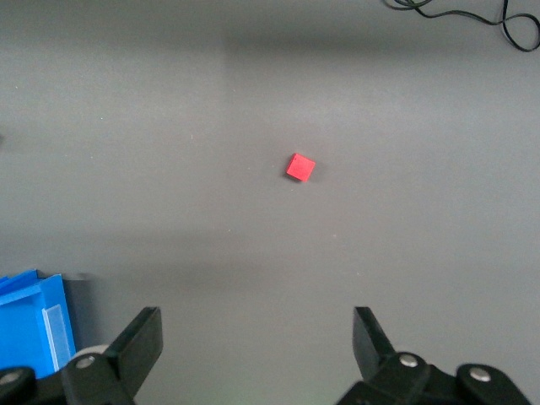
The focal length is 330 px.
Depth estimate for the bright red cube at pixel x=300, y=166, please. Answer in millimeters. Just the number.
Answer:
542
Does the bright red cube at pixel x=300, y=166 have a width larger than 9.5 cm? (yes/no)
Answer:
No.
